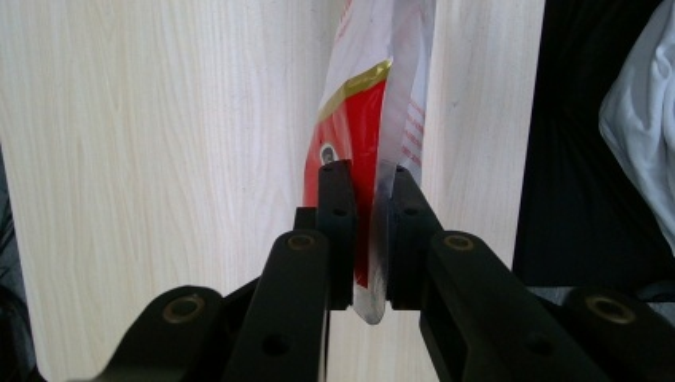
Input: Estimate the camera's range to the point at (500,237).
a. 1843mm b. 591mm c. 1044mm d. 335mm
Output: d
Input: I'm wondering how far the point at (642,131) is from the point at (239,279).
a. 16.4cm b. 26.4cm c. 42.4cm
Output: c
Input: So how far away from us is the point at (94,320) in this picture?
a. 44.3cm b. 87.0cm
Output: a
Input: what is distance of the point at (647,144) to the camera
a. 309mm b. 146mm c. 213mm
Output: a
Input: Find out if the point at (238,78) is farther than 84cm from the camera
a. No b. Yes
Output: a
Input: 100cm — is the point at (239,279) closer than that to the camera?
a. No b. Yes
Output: b
